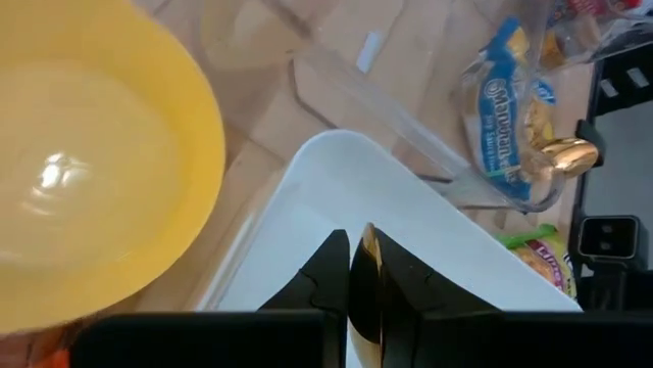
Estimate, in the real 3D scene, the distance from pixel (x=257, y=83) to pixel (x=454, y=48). 0.199 m
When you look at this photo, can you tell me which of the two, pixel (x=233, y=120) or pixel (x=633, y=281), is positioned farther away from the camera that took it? pixel (x=633, y=281)
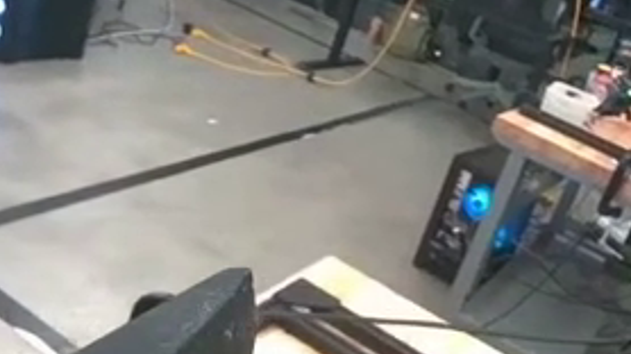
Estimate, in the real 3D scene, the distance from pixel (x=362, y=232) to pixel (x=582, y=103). 1.228 m
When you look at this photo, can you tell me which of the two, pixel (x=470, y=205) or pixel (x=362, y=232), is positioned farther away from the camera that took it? pixel (x=362, y=232)
